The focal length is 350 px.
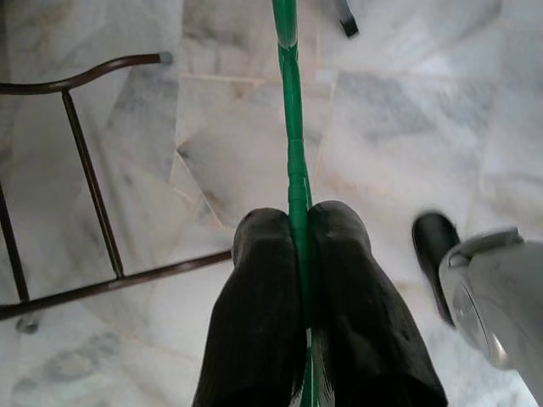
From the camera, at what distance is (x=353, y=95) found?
628 mm

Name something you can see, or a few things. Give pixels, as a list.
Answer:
- thin green hanger (293,136)

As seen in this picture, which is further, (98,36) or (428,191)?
(98,36)

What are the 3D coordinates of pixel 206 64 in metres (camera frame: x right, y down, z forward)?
(-0.145, -0.295, 0.728)

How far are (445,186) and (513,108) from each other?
160 millimetres

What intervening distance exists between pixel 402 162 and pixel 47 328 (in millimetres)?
916

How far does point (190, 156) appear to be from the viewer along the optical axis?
73.3 cm

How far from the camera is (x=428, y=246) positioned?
0.56m

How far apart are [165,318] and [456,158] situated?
656 mm

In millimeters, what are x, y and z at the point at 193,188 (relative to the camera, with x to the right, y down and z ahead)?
(-171, -33, 728)

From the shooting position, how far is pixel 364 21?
2.054ft

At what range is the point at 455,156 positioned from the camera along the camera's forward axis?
57.7cm

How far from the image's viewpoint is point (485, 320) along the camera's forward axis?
25.7cm

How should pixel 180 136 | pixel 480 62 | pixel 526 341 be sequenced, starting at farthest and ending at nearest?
1. pixel 180 136
2. pixel 480 62
3. pixel 526 341

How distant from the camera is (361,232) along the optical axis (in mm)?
85

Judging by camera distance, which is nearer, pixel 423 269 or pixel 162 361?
pixel 423 269

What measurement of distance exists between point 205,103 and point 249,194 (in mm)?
218

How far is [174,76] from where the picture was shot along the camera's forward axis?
75.5cm
